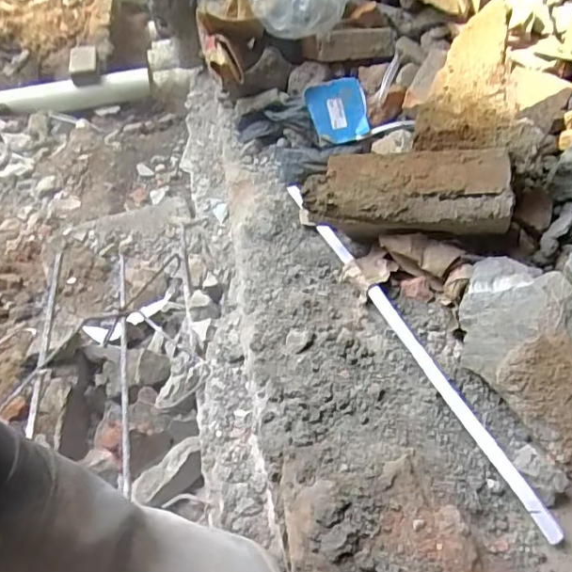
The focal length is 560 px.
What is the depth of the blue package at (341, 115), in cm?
77.5
